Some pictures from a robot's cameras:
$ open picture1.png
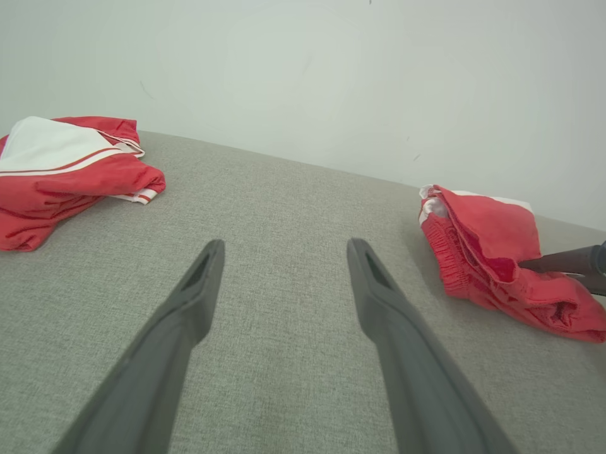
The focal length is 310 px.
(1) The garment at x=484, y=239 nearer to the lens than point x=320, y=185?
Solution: Yes.
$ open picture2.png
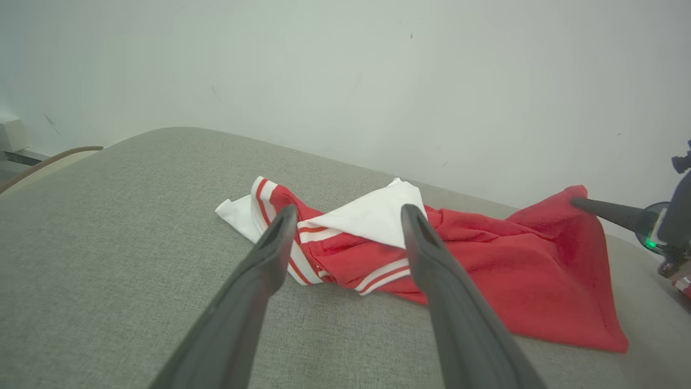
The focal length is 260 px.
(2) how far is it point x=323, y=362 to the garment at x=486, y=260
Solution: 19.7 cm.
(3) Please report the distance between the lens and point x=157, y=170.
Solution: 32.1 cm.
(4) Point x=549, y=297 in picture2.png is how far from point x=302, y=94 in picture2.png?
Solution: 58.7 cm.
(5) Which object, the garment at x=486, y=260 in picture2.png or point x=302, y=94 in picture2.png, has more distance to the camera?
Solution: Point x=302, y=94 in picture2.png.
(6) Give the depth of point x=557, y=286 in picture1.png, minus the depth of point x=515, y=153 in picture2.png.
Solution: -38.9 cm.
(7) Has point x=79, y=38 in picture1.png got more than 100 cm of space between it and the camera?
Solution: No.
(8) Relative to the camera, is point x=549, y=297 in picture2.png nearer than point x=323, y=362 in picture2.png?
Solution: No.
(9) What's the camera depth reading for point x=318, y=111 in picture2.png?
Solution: 62.8 cm.
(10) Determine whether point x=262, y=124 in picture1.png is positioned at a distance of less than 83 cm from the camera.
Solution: Yes.
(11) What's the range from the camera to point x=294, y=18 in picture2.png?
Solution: 53.8 cm.
